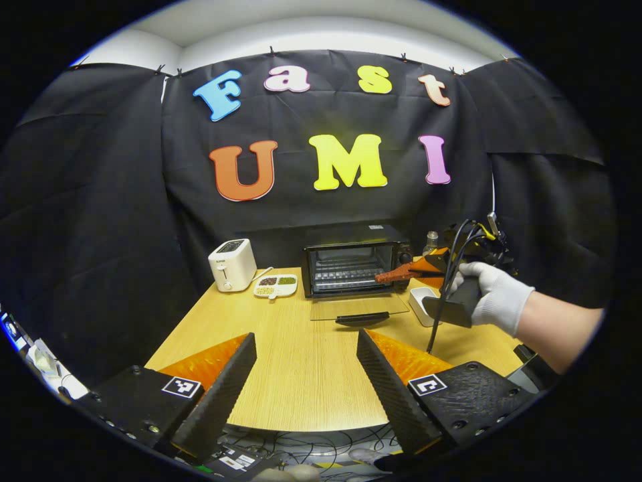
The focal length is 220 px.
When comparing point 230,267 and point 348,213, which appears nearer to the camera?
point 230,267

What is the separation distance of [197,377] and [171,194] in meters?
1.010

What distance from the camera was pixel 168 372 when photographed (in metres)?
0.068

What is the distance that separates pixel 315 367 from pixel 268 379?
10.6cm

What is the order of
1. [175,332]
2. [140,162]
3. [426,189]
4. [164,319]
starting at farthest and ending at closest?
[426,189], [164,319], [140,162], [175,332]

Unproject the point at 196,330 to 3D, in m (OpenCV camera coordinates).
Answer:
(-0.359, 0.295, 0.492)

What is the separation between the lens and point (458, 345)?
380mm

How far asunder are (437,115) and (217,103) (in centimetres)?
111.4

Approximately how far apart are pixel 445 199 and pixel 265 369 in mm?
1107

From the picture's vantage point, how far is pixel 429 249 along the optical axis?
2.237 feet

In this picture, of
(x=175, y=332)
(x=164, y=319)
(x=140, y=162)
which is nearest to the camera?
(x=175, y=332)

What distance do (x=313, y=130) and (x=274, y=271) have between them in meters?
0.735

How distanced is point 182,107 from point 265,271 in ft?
3.344

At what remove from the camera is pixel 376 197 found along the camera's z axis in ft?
3.081

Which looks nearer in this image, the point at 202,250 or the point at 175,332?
the point at 175,332

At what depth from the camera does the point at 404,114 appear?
0.830 meters

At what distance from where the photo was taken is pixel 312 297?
0.647 metres

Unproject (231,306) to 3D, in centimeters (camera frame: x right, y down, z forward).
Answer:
(-29.0, 24.5, 62.5)

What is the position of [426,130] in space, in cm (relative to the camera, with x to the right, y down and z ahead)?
(54.4, -63.8, 85.2)

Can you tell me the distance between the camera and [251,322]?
54.9 cm

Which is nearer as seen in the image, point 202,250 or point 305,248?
point 305,248

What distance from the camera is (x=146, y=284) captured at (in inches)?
26.08

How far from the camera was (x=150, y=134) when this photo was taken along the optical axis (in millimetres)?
608
